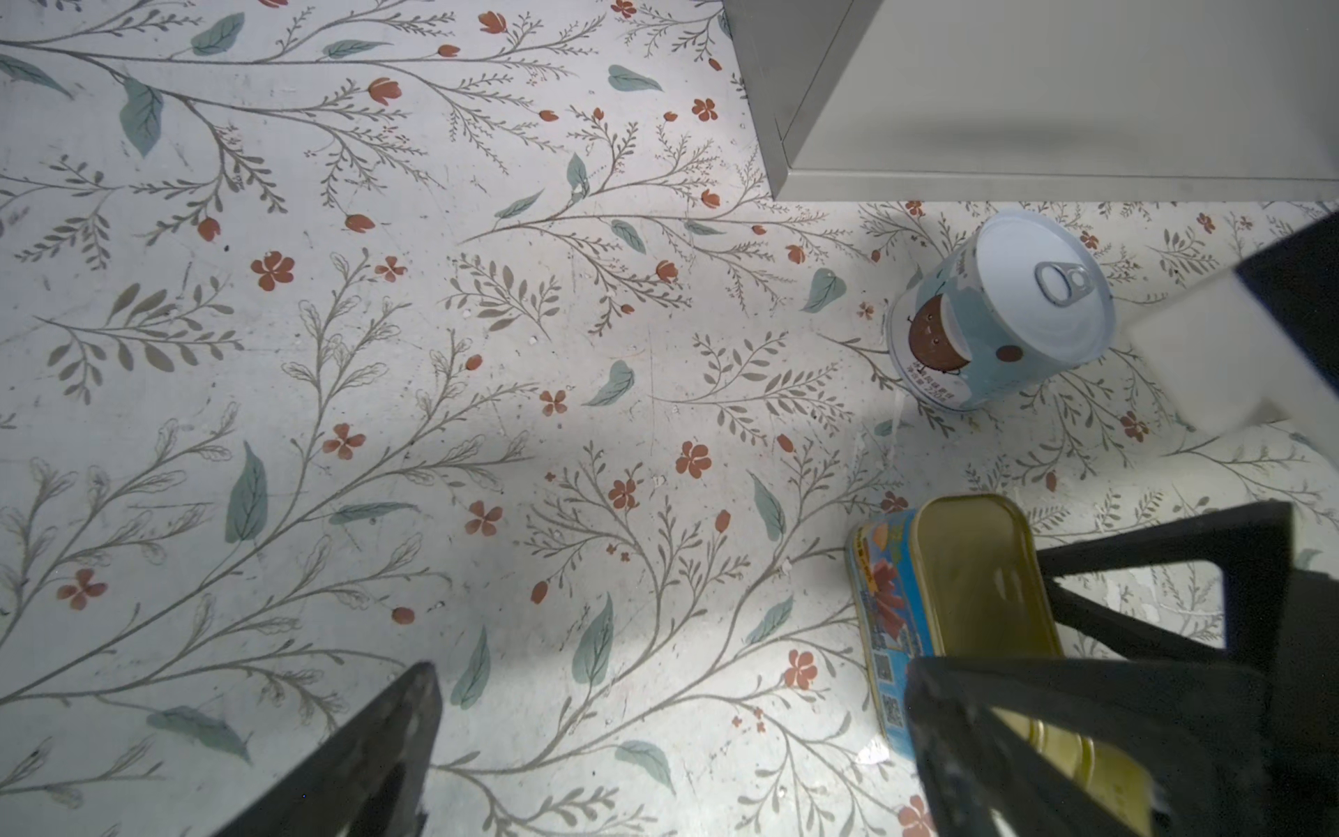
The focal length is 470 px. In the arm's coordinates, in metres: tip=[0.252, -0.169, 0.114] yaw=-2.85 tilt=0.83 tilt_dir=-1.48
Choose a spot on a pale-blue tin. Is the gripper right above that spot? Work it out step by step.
Pale-blue tin: at (999, 312)
Where the gripper would land: (612, 644)
Gap right in the image ≈ 0.154 m
Gap up in the image ≈ 0.123 m
Image right, in the arm's axes = (cos(yaw), sin(yaw)) = (cos(-2.85), sin(-2.85)) = (-0.958, -0.287)
Image up, in the arm's axes = (-sin(yaw), cos(yaw)) = (0.287, -0.958)
Move = gap right * image right + gap up * image up = 0.154 * (-0.958, -0.287) + 0.123 * (0.287, -0.958) = (-0.112, -0.162) m
Target = tip + move = (0.252, -0.169) + (-0.112, -0.162) = (0.140, -0.331) m
Distance to move = sqrt((-0.112)^2 + (-0.162)^2) = 0.197 m
Lined up (within 0.02 m)? 0.197 >= 0.02, so no
